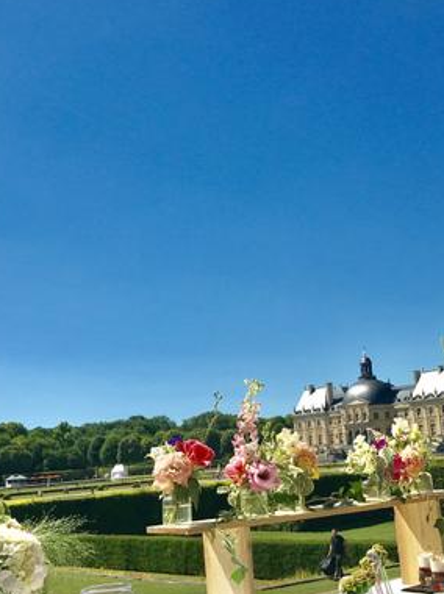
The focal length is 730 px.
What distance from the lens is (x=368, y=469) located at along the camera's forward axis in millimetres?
3698

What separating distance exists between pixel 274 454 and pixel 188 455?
424mm

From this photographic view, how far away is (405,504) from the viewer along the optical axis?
3.90m

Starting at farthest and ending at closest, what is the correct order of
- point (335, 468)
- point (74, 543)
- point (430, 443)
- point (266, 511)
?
1. point (335, 468)
2. point (430, 443)
3. point (266, 511)
4. point (74, 543)

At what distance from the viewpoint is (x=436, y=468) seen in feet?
69.7

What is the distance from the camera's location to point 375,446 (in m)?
3.82

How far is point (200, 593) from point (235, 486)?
11.2 metres

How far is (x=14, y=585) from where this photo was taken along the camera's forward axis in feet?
7.12

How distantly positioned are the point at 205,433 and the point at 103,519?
73.0ft

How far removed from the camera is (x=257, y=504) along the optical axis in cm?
314

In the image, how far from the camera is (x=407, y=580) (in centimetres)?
388

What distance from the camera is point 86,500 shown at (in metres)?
23.7

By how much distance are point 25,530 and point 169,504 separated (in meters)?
0.75

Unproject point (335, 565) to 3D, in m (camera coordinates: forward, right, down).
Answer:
(3.21, 0.51, 1.21)

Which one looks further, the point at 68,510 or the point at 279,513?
the point at 68,510

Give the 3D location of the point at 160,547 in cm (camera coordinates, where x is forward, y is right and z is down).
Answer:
(1708, -147, 600)

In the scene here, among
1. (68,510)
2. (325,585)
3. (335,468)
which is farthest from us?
(335,468)

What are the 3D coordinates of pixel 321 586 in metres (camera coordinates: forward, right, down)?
(12.59, 1.76, 5.15)

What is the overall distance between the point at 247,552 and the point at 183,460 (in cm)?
49

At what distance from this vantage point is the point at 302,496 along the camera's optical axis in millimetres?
3299

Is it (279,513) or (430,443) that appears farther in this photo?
(430,443)

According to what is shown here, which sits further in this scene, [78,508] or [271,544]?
[78,508]

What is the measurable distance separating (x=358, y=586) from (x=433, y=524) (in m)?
1.85
